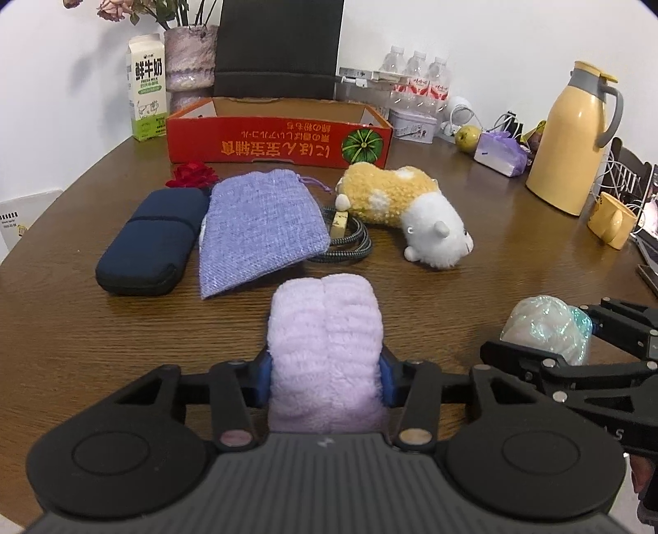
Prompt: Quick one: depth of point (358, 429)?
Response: approx. 4.4 inches

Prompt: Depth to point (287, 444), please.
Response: approx. 2.3 inches

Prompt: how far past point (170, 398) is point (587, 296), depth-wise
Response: approx. 7.4 inches

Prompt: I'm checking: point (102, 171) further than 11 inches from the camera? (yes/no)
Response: yes

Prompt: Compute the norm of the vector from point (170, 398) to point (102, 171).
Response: approx. 19.3 inches

